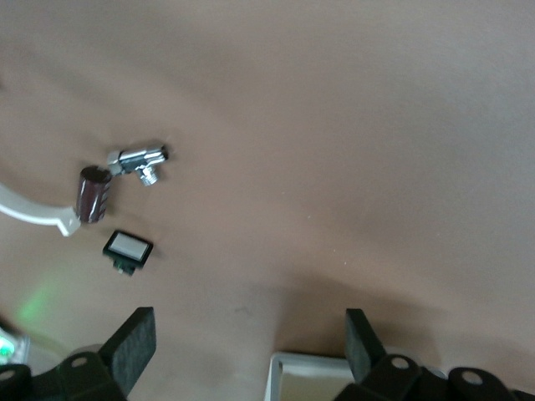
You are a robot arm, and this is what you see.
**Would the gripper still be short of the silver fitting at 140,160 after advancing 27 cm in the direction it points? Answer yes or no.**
No.

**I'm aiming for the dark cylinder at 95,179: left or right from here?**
left

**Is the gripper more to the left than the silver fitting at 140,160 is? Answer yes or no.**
No.

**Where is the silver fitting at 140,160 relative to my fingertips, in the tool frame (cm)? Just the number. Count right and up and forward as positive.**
[-11.8, 9.1, 16.2]

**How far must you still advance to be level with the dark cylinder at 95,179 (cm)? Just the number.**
17.5

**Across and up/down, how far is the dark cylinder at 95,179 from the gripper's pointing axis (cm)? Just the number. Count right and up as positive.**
[-17.0, 7.3]

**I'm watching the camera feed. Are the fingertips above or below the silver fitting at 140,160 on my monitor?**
Below.

